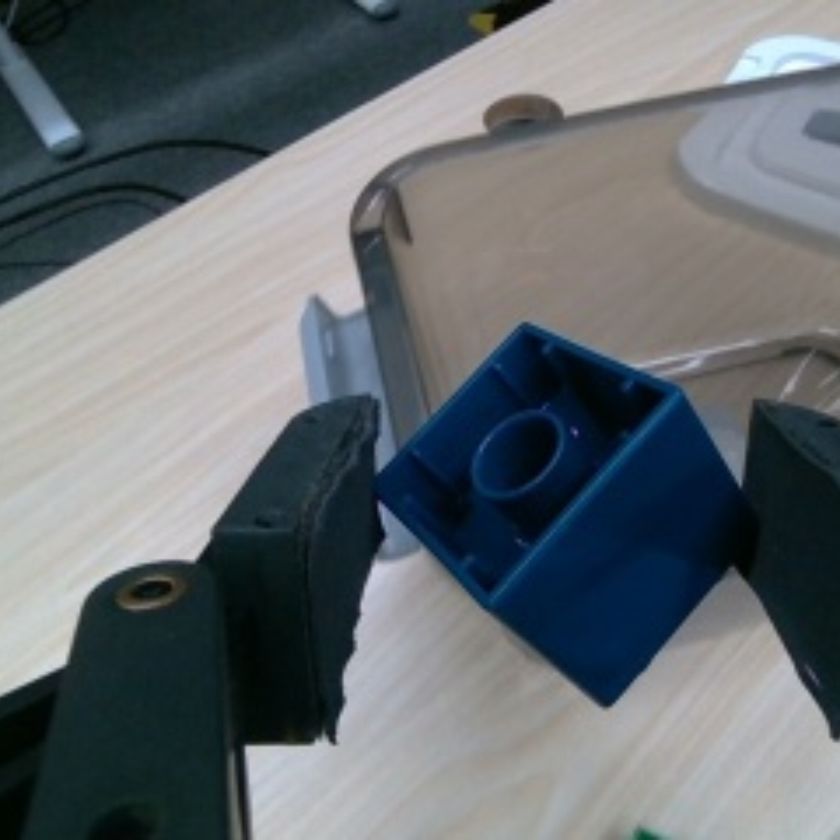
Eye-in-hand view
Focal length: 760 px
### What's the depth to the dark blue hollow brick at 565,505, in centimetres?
9.3 centimetres

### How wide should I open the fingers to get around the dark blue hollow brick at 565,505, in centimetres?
4.4 centimetres

